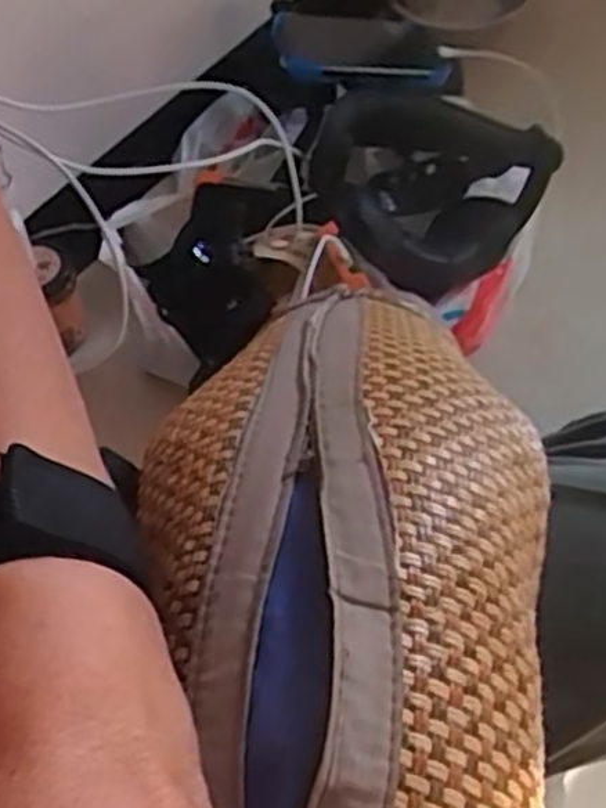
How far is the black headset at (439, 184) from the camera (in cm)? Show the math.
Edges: (320, 123), (520, 232)
Actual size ≈ 19.2 cm
Apparent size = √((520 − 320)² + (232 − 123)²) = 228 px
Focal length ≈ 930 px
Distance from the camera = focal length × actual size / apparent size = 930 × 19.2 / 228 = 78.3 cm
